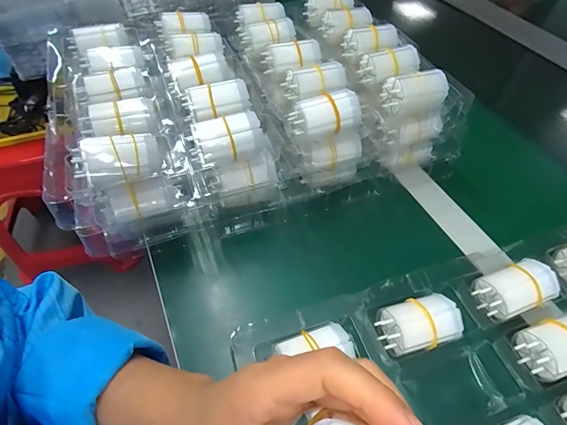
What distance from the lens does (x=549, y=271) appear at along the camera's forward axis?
0.996 feet

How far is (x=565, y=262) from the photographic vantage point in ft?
1.11

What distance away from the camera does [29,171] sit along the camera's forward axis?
0.72 m

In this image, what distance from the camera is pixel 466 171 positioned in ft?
4.32

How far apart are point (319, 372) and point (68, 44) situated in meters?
0.42

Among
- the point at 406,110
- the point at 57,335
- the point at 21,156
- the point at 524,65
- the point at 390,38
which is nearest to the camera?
the point at 57,335

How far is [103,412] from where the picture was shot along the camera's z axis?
0.732ft

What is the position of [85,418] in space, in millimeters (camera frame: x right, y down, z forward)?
(-127, 133, 220)

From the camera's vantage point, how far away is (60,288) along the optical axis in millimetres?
284

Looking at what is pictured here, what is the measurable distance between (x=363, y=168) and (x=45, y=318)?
31.7 centimetres

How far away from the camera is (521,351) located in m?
0.29

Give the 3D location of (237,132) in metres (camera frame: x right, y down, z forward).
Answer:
(-0.039, -0.067, 0.289)

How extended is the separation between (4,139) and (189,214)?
624mm

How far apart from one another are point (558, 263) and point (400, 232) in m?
0.15

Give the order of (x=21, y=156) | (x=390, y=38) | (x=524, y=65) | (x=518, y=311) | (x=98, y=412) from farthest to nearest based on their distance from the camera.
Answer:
(x=524, y=65), (x=21, y=156), (x=390, y=38), (x=518, y=311), (x=98, y=412)

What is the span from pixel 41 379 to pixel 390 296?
26.7 cm

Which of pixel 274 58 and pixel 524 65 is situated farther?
pixel 524 65

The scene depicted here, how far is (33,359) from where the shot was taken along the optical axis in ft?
0.77

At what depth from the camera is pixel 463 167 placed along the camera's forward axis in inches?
51.64

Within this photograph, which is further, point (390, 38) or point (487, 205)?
point (487, 205)

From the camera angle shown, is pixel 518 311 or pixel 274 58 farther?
pixel 274 58

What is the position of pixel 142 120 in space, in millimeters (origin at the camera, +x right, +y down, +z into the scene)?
(-125, -81, 302)

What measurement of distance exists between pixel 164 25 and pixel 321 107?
211mm
